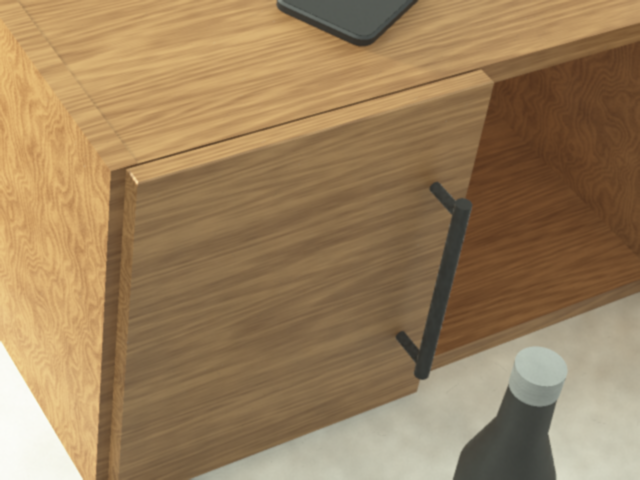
Tell me how far it is between pixel (560, 306) and pixel (62, 193). Report lengths in metres. -> About 0.45 m, straight-line.
Tell me how far it is between pixel (622, 77) and pixel (444, 286). Report lengths in metres. -> About 0.31 m, straight-line.
Tell me how far it is between pixel (83, 376) and pixel (525, 334). Report lengths in metres. -> About 0.38 m, straight-line.
distance camera pixel (525, 334)
Report lengths in metres. -> Its depth is about 1.25 m.
i need the depth for pixel (622, 77)
Report lengths in metres. -> Approximately 1.27 m.
Judge whether pixel (62, 193) lies more than 1.4 m away from the camera. (yes/no) -> no
Identify the one closer to the camera: pixel (444, 286) or pixel (511, 121). -> Pixel (444, 286) is closer to the camera.
Pixel (560, 306) — depth? Report lengths in metres. -> About 1.26 m from the camera.
